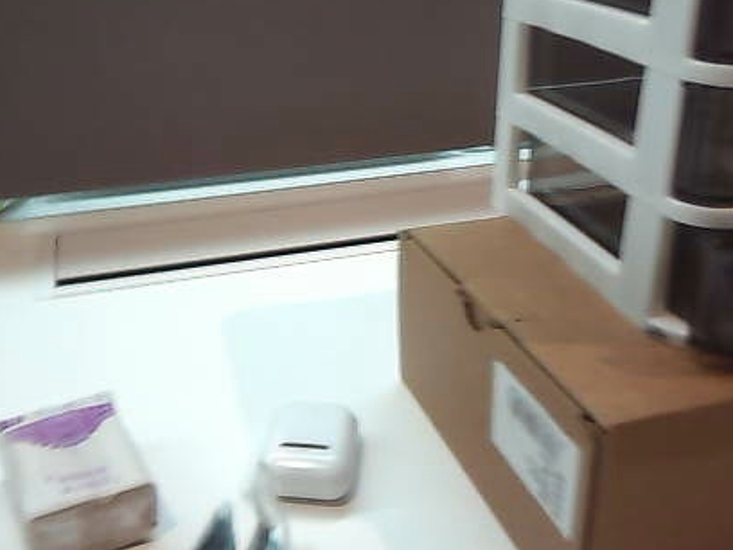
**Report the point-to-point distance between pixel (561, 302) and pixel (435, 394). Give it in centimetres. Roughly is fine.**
9 centimetres.

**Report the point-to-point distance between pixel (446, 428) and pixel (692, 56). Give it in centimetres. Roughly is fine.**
21 centimetres.

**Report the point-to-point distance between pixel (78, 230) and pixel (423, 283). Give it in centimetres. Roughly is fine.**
36 centimetres.

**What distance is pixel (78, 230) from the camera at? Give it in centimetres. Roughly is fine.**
65 centimetres.

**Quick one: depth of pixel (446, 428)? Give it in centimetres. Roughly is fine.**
40 centimetres.

